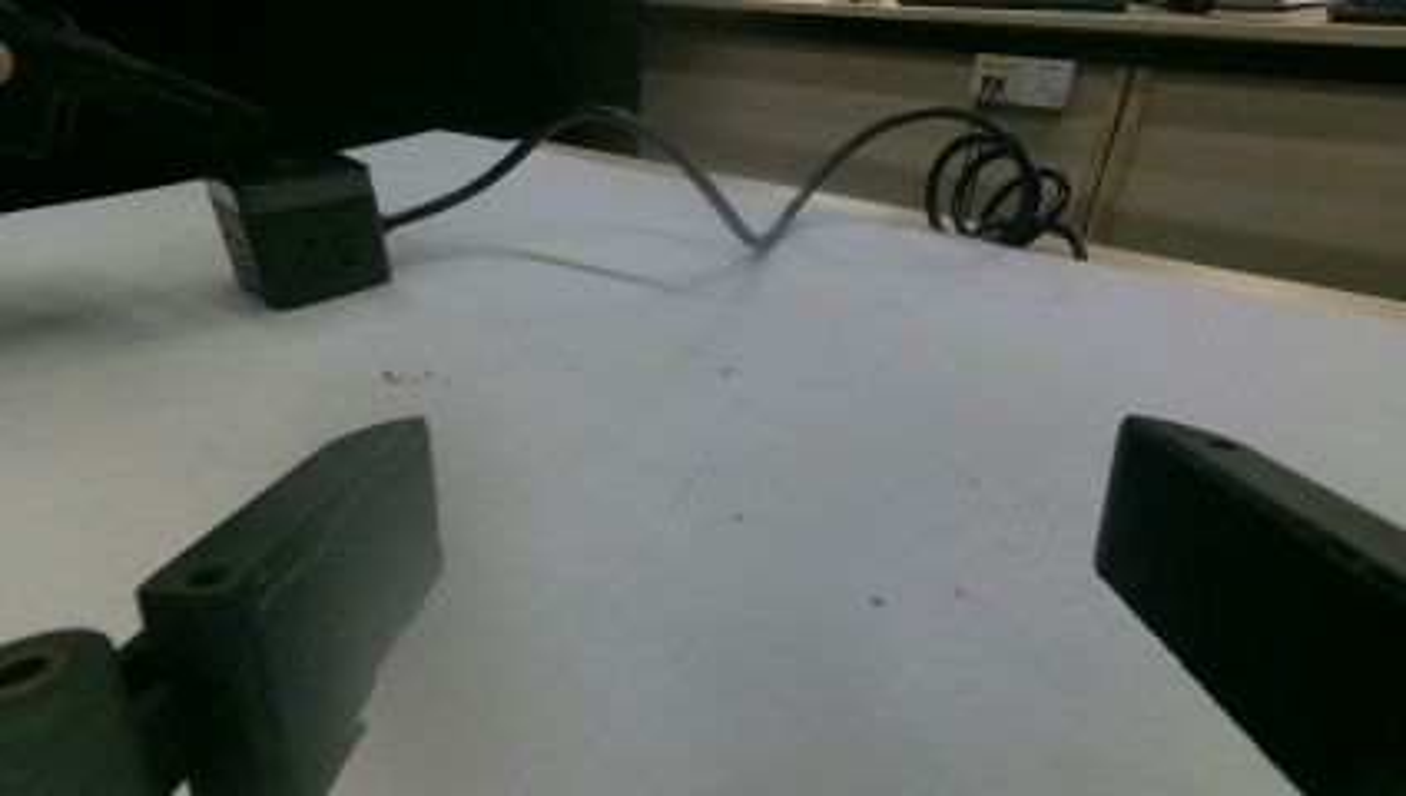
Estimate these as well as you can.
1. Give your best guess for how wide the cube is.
Approx. 67 millimeters
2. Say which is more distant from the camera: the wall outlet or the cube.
The wall outlet
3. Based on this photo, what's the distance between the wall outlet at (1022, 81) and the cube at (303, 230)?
Approx. 1310 millimeters
